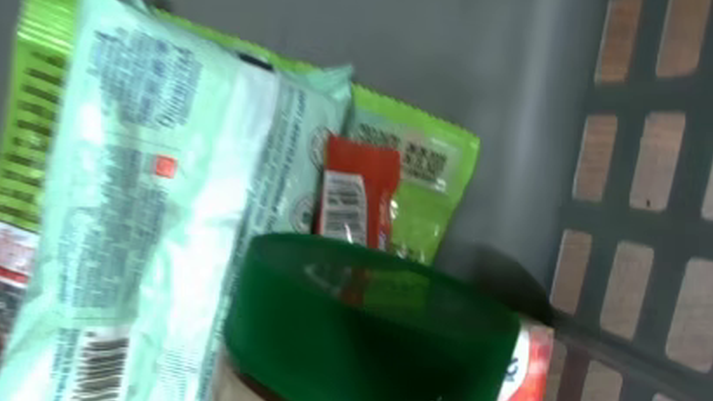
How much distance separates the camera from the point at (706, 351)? 138 mm
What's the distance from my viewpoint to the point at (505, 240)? 199 mm
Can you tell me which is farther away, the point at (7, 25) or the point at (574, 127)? the point at (574, 127)
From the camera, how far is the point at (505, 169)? 197 mm
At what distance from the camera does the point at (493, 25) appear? 191 mm
